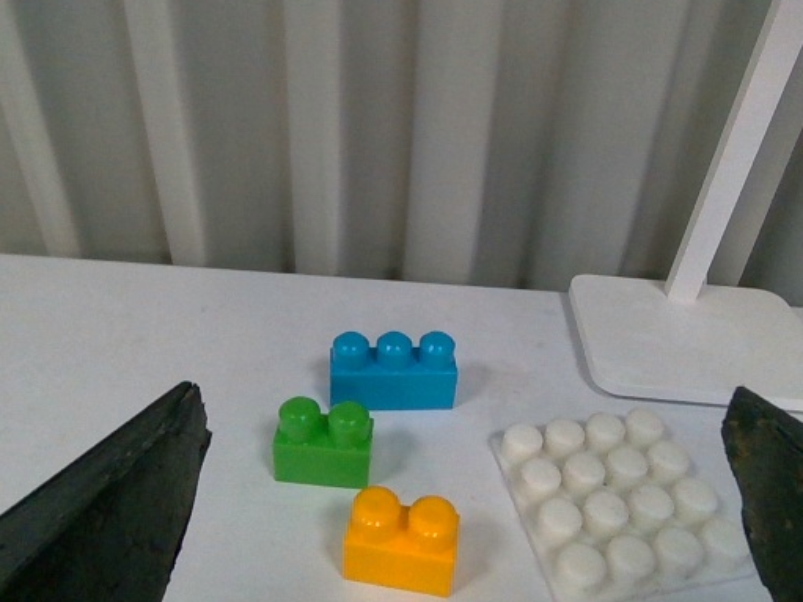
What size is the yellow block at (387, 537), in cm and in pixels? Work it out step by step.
Actual size ≈ 6.3 cm
Opposite edges: (346, 531), (456, 549)
Size in pixels = √((456 − 346)² + (549 − 531)²) = 111 px
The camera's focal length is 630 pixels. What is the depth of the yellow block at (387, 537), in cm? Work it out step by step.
Depth = focal length × actual size ÷ size in pixels = 630 × 6.3 ÷ 111 = 35.8 cm
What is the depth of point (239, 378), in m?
0.521
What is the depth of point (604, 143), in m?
0.606
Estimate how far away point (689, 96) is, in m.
0.608
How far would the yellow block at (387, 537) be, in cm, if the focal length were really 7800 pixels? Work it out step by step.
Depth = focal length × actual size ÷ size in pixels = 7800 × 6.3 ÷ 111 = 442.7 cm
